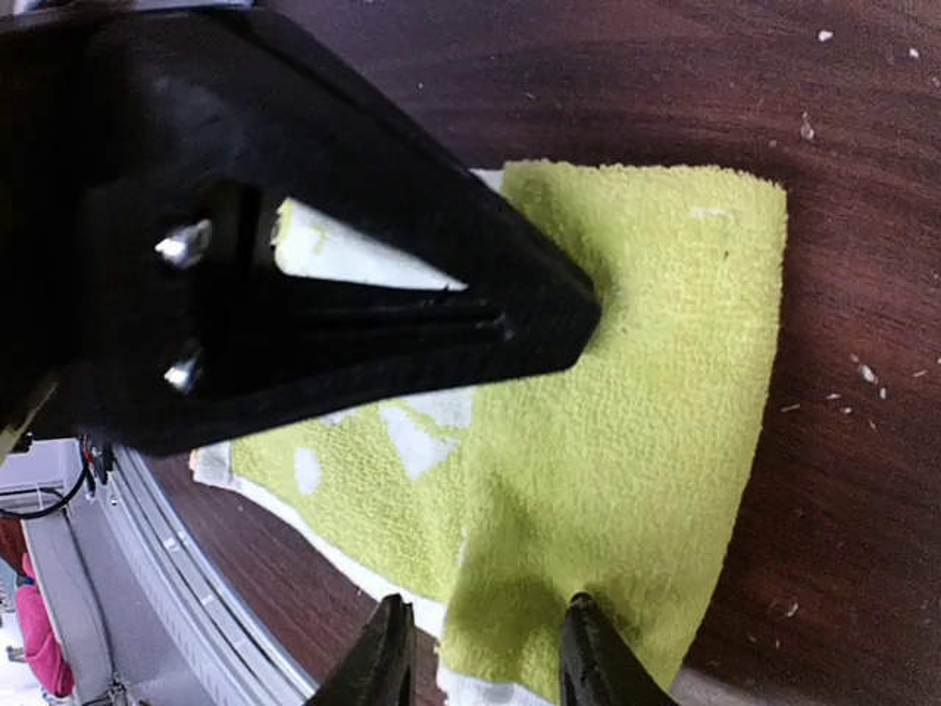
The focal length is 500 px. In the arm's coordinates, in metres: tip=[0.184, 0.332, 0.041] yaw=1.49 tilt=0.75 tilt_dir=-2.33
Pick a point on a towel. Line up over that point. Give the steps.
Towel: pixel (491, 500)
Where the gripper would land: (500, 607)
Error right in the image ≈ -0.004 m
Error up in the image ≈ 0.024 m
Image right, in the arm's axes = (cos(yaw), sin(yaw)) = (cos(1.49), sin(1.49)) = (0.081, 0.997)
Image up, in the arm's axes = (-sin(yaw), cos(yaw)) = (-0.997, 0.081)
Move = error right × image right + error up × image up = -0.004 × (0.081, 0.997) + 0.024 × (-0.997, 0.081) = (-0.024, -0.002) m
New position = tip + move = (0.184, 0.332) + (-0.024, -0.002) = (0.160, 0.330) m
Length of the move = √((-0.024)² + (-0.002)²) = 0.024 m
Lined up before moving (within 0.02 m)? 0.024 ≥ 0.02, so no
